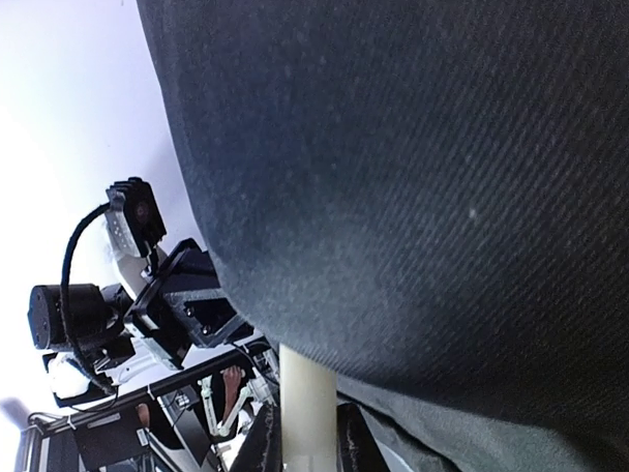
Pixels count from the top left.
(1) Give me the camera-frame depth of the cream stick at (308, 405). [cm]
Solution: 8.1 centimetres
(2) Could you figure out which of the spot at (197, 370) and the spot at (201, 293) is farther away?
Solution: The spot at (197, 370)
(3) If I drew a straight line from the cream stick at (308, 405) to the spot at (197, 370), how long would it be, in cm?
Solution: 86.0 centimetres
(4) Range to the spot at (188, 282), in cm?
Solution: 24.5 centimetres
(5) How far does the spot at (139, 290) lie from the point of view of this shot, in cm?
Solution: 25.1 centimetres
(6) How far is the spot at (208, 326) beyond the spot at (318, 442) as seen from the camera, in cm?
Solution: 18.4 centimetres
